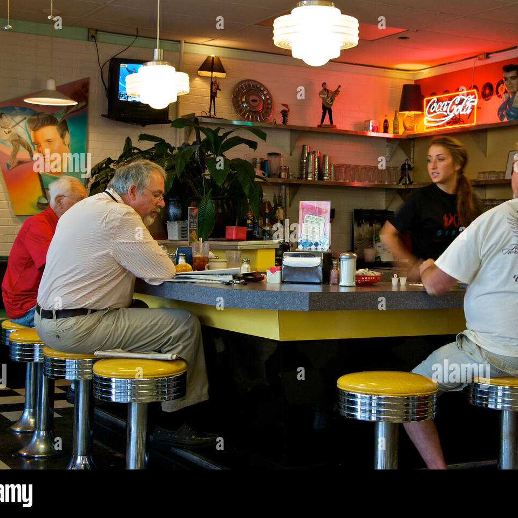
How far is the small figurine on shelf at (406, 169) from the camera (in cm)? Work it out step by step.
Endpoints: (407, 157), (406, 184)
True size ≈ 33.3 cm
Size in pixels = √((407 − 406)² + (184 − 157)²) = 27 px
Focal length ≈ 750 px
Distance from the camera = focal length × true size ÷ size in pixels = 750 × 33.3 ÷ 27 = 925.0 cm
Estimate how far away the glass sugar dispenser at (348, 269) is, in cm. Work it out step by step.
Endpoints: (348, 251), (347, 286)
True size ≈ 15.7 cm
Size in pixels = √((348 − 347)² + (286 − 251)²) = 35 px
Distance from the camera = focal length × true size ÷ size in pixels = 750 × 15.7 ÷ 35 = 336.4 cm
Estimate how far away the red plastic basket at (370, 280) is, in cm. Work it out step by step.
Endpoints: (355, 279), (380, 279)
True size ≈ 11.6 cm
Size in pixels = 380 − 355 = 25 px
Distance from the camera = focal length × true size ÷ size in pixels = 750 × 11.6 ÷ 25 = 348.0 cm
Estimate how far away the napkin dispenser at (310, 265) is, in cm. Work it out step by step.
Endpoints: (281, 266), (331, 268)
True size ≈ 23.2 cm
Size in pixels = √((331 − 281)² + (268 − 266)²) = 50 px
Distance from the camera = focal length × true size ÷ size in pixels = 750 × 23.2 ÷ 50 = 348.0 cm
